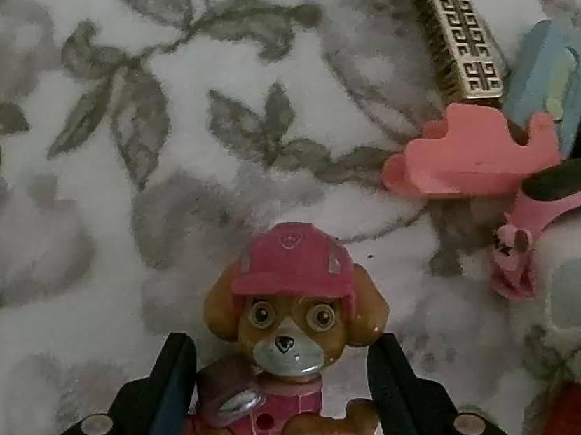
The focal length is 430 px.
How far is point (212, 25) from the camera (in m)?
0.14
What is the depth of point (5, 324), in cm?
12.4
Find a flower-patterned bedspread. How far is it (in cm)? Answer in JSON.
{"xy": [17, 95], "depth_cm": 13.0}
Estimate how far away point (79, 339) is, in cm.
12.7
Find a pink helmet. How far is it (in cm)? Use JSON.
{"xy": [293, 256], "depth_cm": 10.3}
